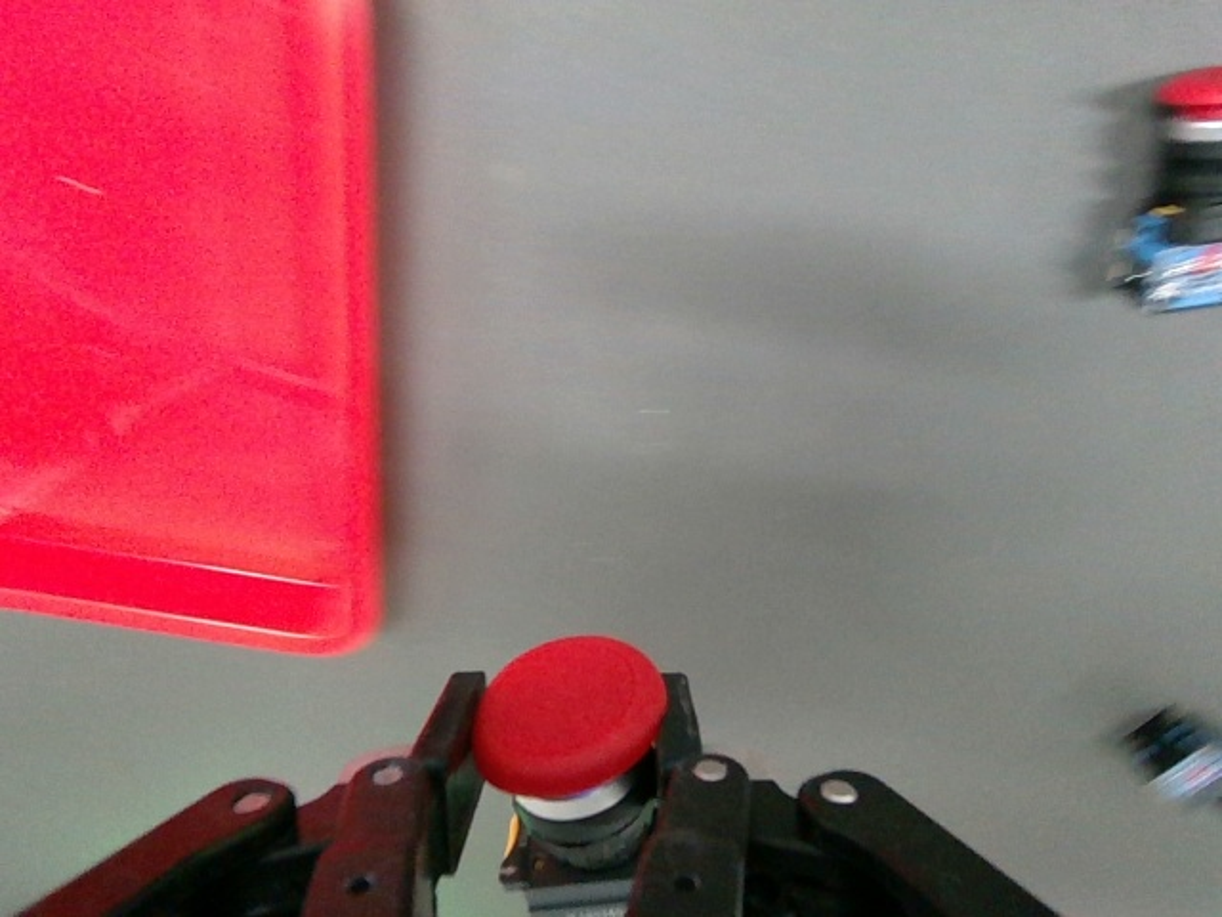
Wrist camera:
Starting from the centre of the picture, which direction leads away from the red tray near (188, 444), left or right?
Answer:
right
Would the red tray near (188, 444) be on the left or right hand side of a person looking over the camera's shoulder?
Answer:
left
